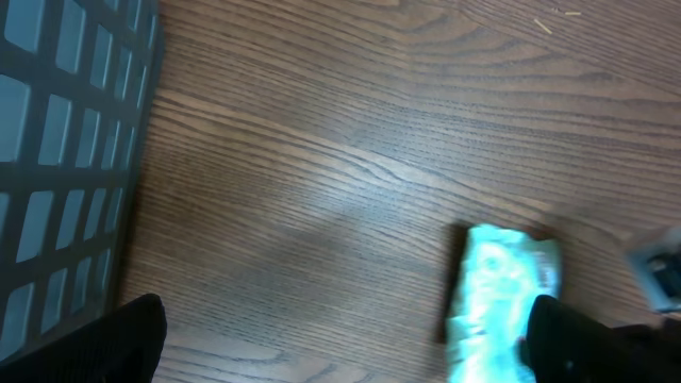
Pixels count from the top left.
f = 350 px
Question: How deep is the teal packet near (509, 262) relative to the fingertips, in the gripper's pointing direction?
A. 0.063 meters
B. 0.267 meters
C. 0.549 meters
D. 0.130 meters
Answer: D. 0.130 meters

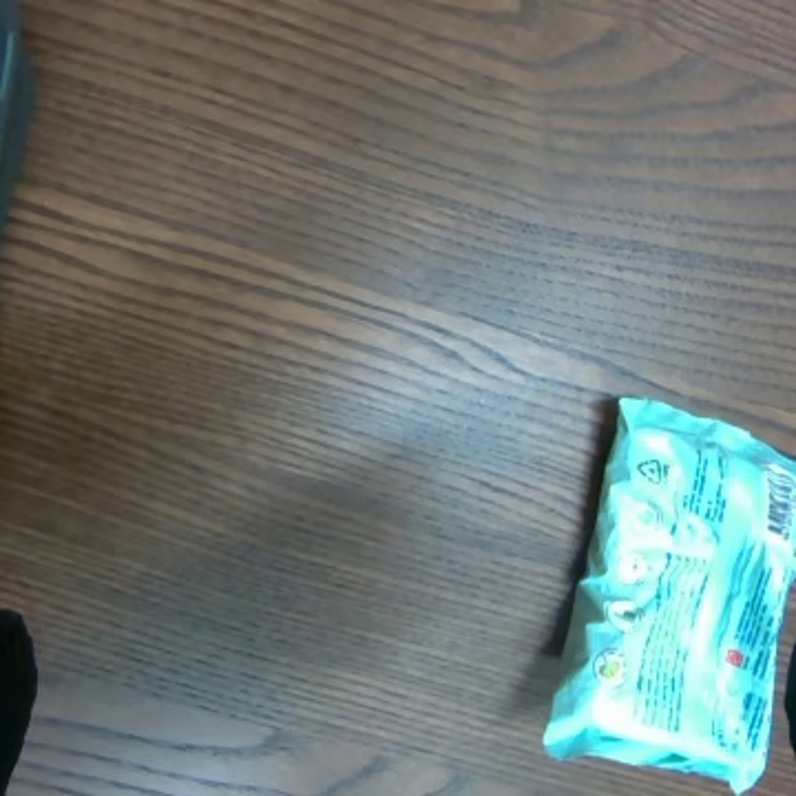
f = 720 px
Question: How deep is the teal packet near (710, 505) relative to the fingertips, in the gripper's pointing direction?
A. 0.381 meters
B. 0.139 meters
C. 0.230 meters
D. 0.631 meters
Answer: B. 0.139 meters

